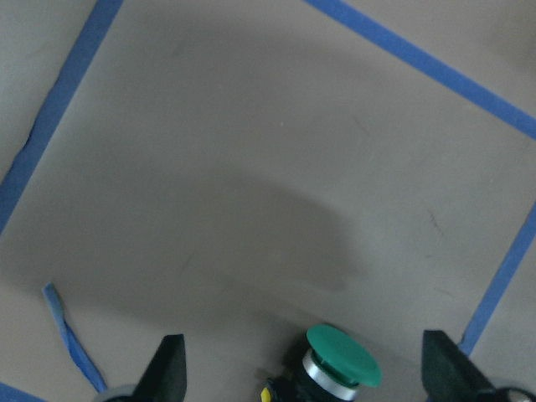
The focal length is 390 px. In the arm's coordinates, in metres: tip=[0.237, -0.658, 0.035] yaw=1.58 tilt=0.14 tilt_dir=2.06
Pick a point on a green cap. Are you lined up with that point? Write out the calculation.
Green cap: at (341, 358)
Spot straight below the gripper: (286, 312)
Offset right in the image ≈ 0.019 m
Offset up in the image ≈ -0.010 m
Image right, in the arm's axes = (cos(yaw), sin(yaw)) = (cos(1.58), sin(1.58)) = (-0.009, 1.000)
Image up, in the arm's axes = (-sin(yaw), cos(yaw)) = (-1.000, -0.009)
Move = offset right * image right + offset up * image up = 0.019 * (-0.009, 1.000) + (-0.010) * (-1.000, -0.009) = (0.010, 0.019) m
New position = tip + move = (0.237, -0.658) + (0.010, 0.019) = (0.247, -0.639) m
Length of the move = sqrt(0.010^2 + 0.019^2) = 0.021 m
Lined up (within 0.02 m)? 0.021 >= 0.02, so no
